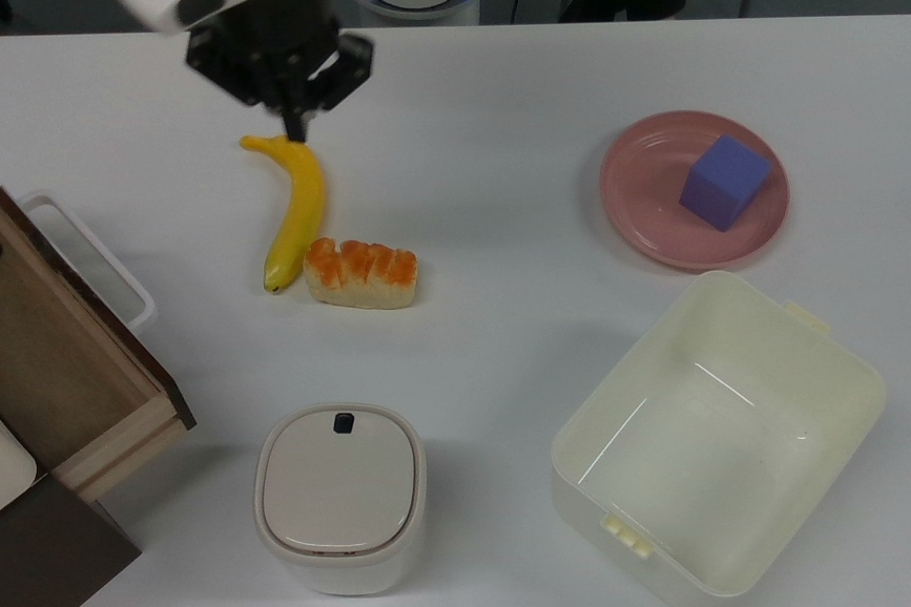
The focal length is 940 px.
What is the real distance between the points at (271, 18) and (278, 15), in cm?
0.5
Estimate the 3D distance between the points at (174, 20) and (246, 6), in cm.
5.4
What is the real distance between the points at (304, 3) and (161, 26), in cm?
9.4
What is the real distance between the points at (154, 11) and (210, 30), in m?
0.118
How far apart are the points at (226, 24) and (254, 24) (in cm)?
2.0
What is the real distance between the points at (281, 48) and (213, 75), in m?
0.084
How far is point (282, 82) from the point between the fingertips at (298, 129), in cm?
4.9
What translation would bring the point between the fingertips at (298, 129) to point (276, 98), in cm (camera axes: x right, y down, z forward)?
-0.5, -0.9, -5.3
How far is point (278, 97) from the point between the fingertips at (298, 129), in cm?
5.5
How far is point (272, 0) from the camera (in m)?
0.545
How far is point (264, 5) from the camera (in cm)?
54.7
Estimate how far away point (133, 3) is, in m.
0.501
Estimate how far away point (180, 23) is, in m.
0.512
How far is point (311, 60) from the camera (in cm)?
62.7
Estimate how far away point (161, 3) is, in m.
0.495
